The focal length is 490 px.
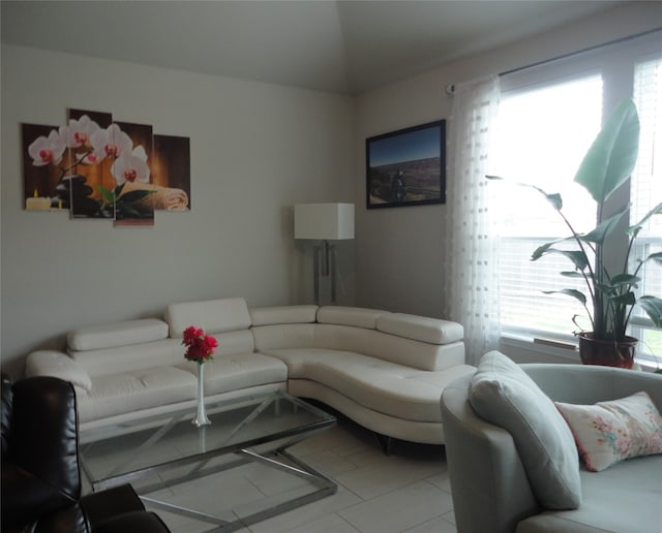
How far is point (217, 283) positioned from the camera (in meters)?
4.23

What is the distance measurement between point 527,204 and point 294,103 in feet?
7.63

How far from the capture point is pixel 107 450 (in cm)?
225

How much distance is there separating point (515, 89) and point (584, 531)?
9.62 ft

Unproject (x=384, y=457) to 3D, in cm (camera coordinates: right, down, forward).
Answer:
(33, 118, 304)

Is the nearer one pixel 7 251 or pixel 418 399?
pixel 418 399

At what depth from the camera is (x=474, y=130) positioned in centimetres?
365

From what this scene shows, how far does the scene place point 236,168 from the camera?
4.30 m

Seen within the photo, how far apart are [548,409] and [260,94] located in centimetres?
359

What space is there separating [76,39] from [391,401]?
127 inches

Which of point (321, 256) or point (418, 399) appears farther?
point (321, 256)

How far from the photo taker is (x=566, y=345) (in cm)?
322

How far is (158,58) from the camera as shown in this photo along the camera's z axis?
3.78m

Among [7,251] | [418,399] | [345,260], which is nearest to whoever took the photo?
[418,399]

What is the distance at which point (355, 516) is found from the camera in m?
2.39

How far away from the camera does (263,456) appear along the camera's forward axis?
2994 mm

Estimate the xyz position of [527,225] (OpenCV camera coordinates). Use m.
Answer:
(1.39, -0.29, 3.49)

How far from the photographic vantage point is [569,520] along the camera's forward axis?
5.06 ft

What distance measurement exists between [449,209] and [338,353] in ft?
4.72

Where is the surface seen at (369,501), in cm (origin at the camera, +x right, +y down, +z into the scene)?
(20, 121, 254)

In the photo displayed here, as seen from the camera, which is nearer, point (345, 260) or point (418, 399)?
point (418, 399)

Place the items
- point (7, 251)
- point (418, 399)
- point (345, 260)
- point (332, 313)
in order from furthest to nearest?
point (345, 260) → point (332, 313) → point (7, 251) → point (418, 399)

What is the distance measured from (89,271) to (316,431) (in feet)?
7.20
